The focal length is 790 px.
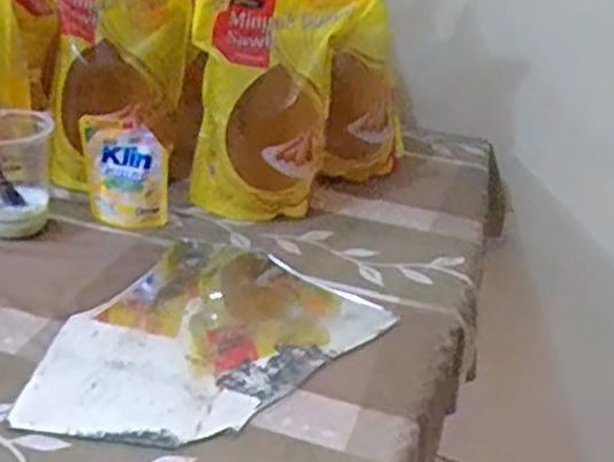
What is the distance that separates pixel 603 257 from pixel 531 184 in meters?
0.187

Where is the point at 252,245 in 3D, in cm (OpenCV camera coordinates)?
(-5.7, 1.6, 83.7)

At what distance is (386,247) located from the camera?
857 mm

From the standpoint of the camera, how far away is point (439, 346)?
2.316 ft

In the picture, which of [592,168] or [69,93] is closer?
[69,93]

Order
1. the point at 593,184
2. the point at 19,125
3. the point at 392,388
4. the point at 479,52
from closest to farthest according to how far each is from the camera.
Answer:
the point at 392,388, the point at 19,125, the point at 479,52, the point at 593,184

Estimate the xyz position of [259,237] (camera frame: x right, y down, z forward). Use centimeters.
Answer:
(-5.1, 0.7, 84.9)

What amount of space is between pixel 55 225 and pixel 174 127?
0.185 m

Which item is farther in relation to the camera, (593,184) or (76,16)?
(593,184)

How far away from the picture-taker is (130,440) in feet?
1.912

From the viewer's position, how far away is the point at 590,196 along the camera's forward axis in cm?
132.6

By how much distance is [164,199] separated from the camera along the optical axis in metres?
0.857

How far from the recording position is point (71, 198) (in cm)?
89.0

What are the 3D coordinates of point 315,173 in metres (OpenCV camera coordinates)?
(0.009, -0.065, 0.895)

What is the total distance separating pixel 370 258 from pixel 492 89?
0.512 m

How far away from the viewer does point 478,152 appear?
1.151 meters

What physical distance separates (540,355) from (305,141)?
788mm

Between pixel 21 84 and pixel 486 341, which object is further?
pixel 486 341

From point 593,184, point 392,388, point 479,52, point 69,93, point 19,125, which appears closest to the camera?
point 392,388

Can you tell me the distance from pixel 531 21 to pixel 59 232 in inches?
29.51

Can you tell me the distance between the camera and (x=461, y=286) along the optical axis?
80.8 cm

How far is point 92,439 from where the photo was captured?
581 mm

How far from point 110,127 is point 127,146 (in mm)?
30
